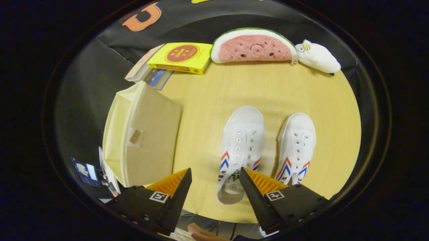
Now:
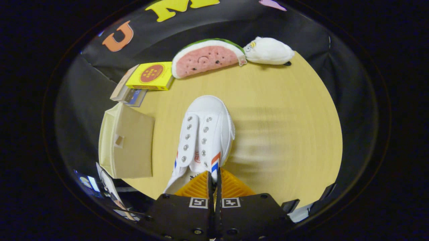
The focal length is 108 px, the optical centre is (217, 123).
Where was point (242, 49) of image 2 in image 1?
[294, 47]
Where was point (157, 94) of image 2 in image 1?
[186, 77]
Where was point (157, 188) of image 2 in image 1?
hidden
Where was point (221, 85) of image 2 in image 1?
[272, 81]
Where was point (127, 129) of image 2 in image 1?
[146, 118]
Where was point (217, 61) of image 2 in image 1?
[271, 53]
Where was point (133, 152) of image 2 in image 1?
[152, 150]
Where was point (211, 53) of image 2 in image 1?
[267, 43]
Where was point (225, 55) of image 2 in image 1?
[281, 49]
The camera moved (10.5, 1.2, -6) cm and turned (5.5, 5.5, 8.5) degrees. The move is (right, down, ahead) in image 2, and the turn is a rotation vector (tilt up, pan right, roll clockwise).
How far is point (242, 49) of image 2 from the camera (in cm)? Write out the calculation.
Match in image 1: (294, 47)
Lens distortion: too large to triangulate
Estimated depth: about 30.7 cm
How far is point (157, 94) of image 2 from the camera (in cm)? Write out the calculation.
Match in image 1: (186, 77)
Lens distortion: too large to triangulate
Estimated depth: about 43.8 cm
